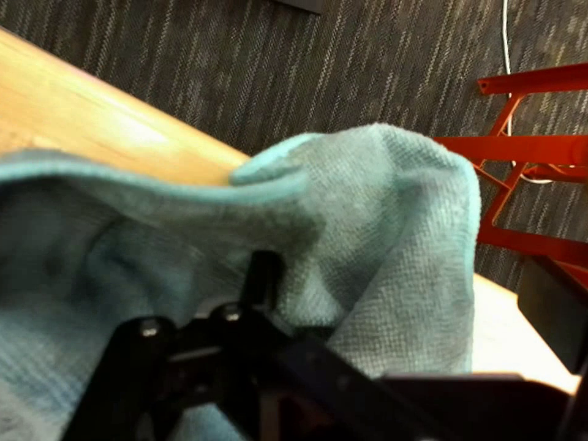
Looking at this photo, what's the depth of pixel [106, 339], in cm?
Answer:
15.8 cm
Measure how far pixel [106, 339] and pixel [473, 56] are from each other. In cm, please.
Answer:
116.7 cm
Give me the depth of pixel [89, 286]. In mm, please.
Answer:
164 mm
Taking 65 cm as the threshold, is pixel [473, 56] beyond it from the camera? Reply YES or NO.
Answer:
YES
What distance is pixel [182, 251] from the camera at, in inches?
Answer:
6.3 in
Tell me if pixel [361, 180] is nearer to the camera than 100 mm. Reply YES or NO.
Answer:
NO
